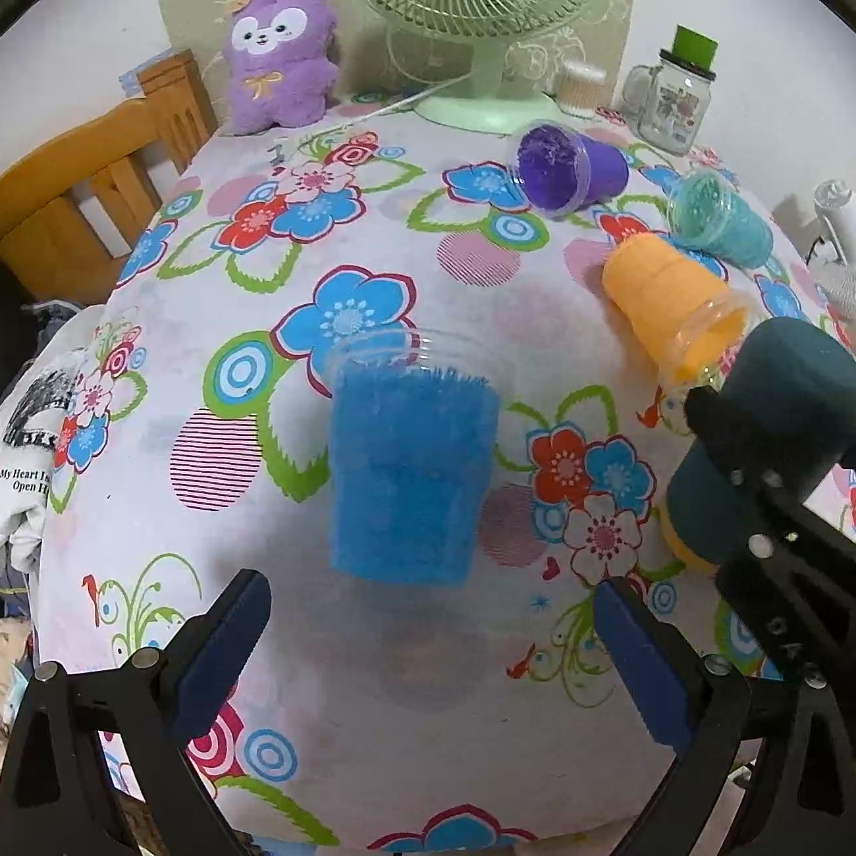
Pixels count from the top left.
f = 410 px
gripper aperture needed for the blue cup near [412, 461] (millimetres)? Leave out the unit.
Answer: 57
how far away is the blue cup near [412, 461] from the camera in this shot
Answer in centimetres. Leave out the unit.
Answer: 13.0
